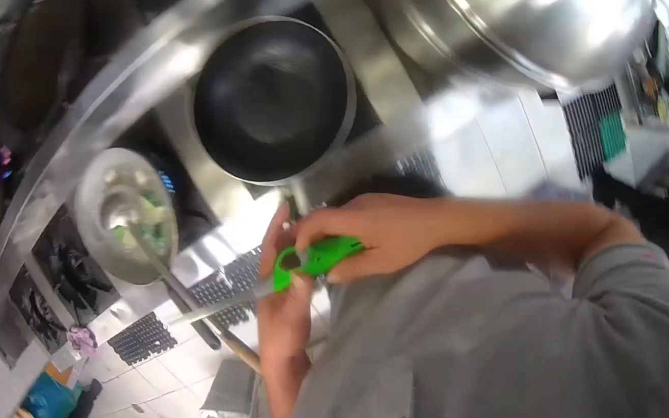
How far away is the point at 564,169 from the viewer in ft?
4.95

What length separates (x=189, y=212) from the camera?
65.8 cm

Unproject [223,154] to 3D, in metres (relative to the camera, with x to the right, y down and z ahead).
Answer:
(-0.202, -0.096, 0.536)

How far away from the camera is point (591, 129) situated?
146.1 cm

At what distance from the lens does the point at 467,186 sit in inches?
64.32

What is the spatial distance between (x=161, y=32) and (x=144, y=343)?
1987mm

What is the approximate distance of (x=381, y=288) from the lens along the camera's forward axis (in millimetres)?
352

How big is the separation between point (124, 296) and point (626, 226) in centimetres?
106.2

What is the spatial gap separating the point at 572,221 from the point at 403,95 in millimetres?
413

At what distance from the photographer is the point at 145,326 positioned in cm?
167.8

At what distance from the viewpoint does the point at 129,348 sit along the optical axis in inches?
67.03

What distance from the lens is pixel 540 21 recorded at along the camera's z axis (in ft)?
0.92

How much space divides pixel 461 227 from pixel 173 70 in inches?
24.73

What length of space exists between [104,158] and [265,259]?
51.6 cm

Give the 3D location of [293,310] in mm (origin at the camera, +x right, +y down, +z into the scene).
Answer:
(-43, 102, 303)

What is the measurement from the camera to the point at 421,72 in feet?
1.83

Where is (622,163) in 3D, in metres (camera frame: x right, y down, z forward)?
(1.993, -0.316, 1.482)

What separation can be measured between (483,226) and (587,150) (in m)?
1.92
